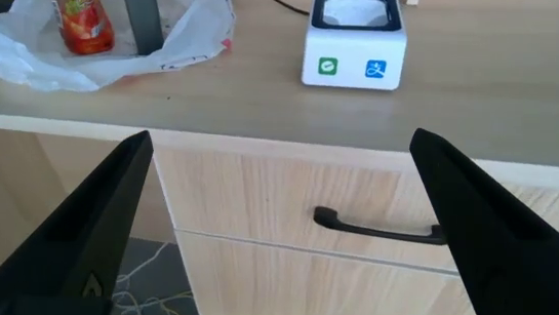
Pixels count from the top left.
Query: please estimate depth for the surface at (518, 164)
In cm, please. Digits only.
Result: 27.6
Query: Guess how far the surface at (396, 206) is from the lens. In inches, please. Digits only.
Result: 12.6
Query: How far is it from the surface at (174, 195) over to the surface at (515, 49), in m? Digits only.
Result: 0.440
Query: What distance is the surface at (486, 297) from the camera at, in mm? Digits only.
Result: 89
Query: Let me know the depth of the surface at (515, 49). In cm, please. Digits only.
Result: 42.5
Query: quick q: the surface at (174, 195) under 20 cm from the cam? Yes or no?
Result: no
